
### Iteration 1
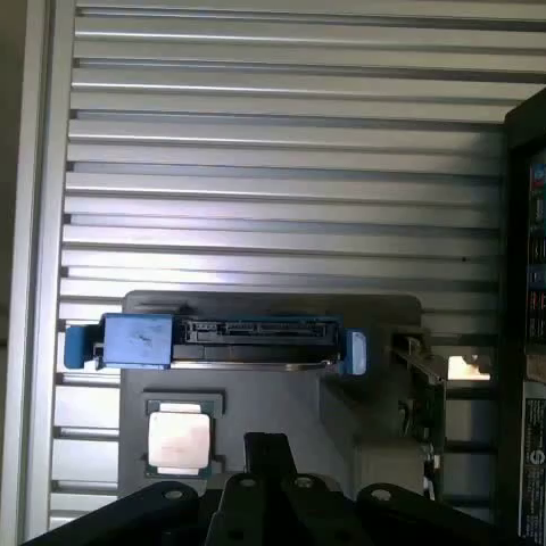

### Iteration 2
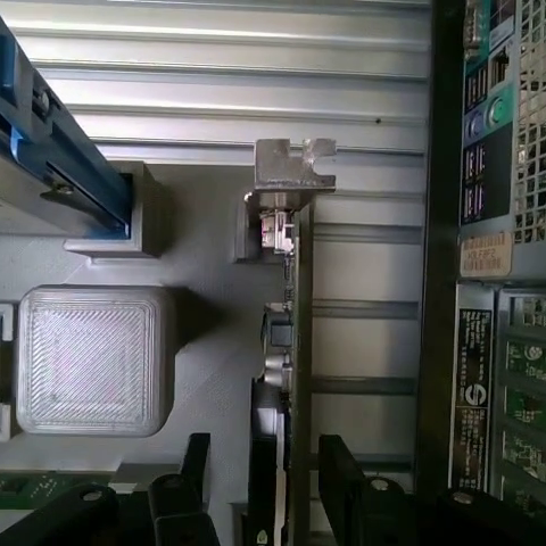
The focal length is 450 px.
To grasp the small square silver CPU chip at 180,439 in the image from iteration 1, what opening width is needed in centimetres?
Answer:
4.3 centimetres.
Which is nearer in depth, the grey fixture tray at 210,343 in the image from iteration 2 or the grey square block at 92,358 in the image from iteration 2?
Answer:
The grey square block.
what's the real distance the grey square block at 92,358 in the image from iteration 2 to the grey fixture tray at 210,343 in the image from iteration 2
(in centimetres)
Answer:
14.2 centimetres.
